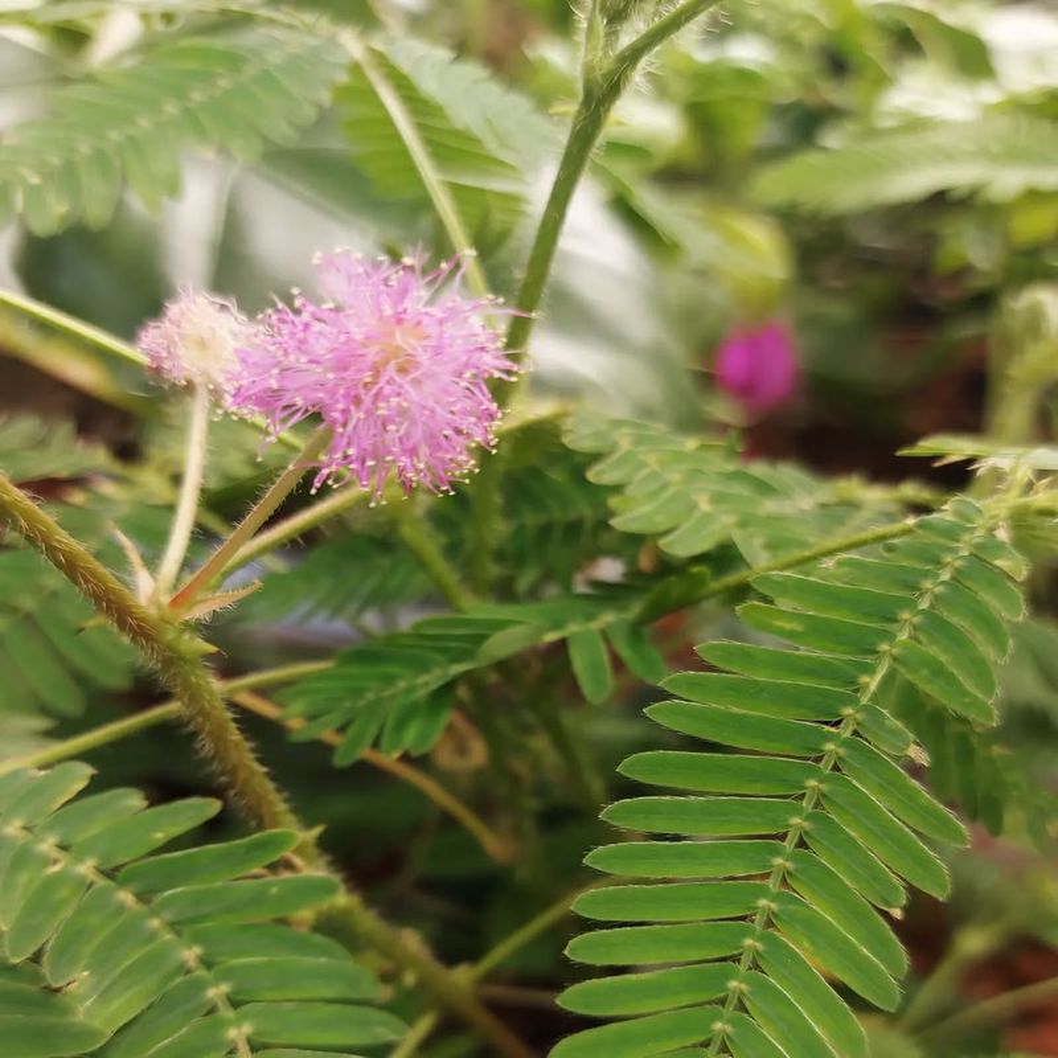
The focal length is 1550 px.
closer to camera (pixel x=853, y=177 vs the fern-like leaflet @ x=448, y=652):
the fern-like leaflet @ x=448, y=652
viewer distance to the flower stalk @ x=187, y=493:
4.0 in
distance to pixel x=23, y=83 minus distance to pixel x=29, y=886:
3.1 in
the green stem @ x=745, y=577 distance from the fern-like leaflet @ x=448, y=652:
0.9 in
